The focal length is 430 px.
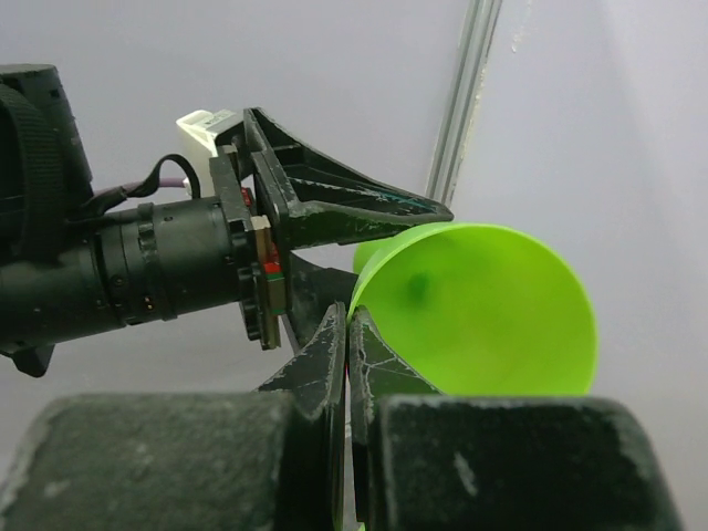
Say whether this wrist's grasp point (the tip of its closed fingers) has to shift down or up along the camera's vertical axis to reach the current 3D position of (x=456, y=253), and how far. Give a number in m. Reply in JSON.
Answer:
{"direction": "up", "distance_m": 0.022}

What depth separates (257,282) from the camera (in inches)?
7.39

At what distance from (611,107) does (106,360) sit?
679 mm

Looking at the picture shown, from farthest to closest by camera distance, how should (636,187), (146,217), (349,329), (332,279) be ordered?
(636,187) > (332,279) > (146,217) > (349,329)

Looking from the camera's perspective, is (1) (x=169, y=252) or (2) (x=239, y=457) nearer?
(2) (x=239, y=457)

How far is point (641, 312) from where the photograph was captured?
18.35 inches

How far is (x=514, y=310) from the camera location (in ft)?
0.576

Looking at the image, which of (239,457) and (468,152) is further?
(468,152)

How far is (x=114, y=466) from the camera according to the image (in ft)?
0.103

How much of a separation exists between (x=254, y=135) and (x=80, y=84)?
1.034 feet

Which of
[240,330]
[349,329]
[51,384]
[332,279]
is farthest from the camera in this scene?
[240,330]

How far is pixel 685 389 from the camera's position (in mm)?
434

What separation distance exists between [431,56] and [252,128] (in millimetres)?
488

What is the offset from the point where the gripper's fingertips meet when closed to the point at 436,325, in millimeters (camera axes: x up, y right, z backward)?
(-10, 39, -46)

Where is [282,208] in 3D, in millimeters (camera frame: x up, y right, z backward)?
(23, -28, -170)

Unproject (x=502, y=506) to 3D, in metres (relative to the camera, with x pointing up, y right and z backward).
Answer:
(-0.017, 0.010, -0.030)

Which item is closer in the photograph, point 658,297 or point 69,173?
point 69,173

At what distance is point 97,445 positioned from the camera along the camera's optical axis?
0.032 m

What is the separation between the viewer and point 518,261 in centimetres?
16.7

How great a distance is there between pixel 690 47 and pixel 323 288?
0.442 metres

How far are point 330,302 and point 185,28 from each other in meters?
0.374

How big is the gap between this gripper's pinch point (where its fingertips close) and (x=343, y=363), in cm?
5.4

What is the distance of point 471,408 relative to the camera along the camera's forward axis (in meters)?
0.034

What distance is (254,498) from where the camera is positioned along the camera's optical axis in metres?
0.030

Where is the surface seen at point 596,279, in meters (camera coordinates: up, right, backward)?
(-0.015, 0.288, -0.508)

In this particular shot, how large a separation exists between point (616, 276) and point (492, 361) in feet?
1.281

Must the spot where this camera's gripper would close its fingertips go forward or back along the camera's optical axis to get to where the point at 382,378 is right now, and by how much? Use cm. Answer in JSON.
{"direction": "back", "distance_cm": 6.6}
